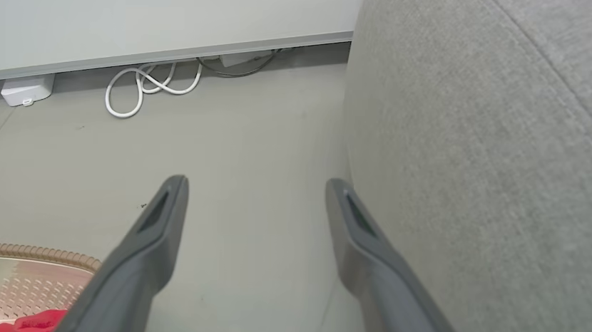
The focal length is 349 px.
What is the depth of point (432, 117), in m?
0.179
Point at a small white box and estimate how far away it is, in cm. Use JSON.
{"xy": [27, 91], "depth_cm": 71.3}
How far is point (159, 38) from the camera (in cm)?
63.6
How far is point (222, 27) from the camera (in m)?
0.624
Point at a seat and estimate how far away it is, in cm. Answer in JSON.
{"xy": [554, 131], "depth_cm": 11.8}
